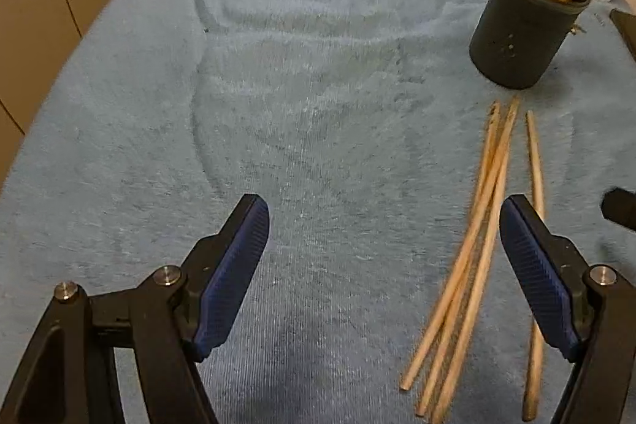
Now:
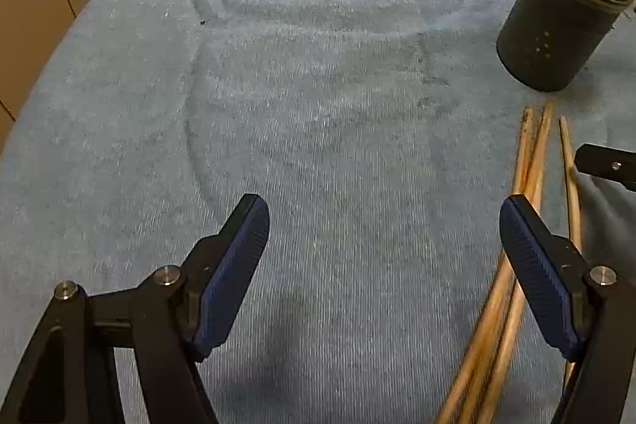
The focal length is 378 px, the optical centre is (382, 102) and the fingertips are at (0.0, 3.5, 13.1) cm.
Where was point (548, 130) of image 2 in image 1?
[513, 122]
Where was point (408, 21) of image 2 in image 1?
[389, 29]
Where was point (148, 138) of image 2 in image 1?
[158, 128]
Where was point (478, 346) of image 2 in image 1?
[445, 306]
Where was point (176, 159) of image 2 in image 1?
[183, 145]
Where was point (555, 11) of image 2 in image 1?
[519, 16]
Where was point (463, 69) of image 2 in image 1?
[438, 70]
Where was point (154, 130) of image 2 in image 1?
[163, 120]
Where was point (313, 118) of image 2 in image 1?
[302, 109]
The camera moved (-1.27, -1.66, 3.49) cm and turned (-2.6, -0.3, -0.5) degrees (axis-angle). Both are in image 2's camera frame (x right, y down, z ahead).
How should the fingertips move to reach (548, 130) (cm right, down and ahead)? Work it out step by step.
In image 1: (513, 122)
Lens distortion: too large to triangulate
Depth ≈ 25.6 cm
Right of the camera ≈ 12.1 cm
Down from the camera ≈ 2.0 cm
Offset = (right, down, depth) − fingertips = (12.1, 2.0, 25.6) − (0.0, 3.5, 13.1) = (12.1, -1.5, 12.5) cm
Would the fingertips close on that exact spot? no
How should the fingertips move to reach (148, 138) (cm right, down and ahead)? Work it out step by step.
In image 1: (158, 128)
Lens distortion: too large to triangulate
Depth ≈ 20.0 cm
Right of the camera ≈ -14.4 cm
Down from the camera ≈ 2.3 cm
Offset = (right, down, depth) − fingertips = (-14.4, 2.3, 20.0) − (0.0, 3.5, 13.1) = (-14.4, -1.2, 6.9) cm
Would the fingertips close on that exact spot? no
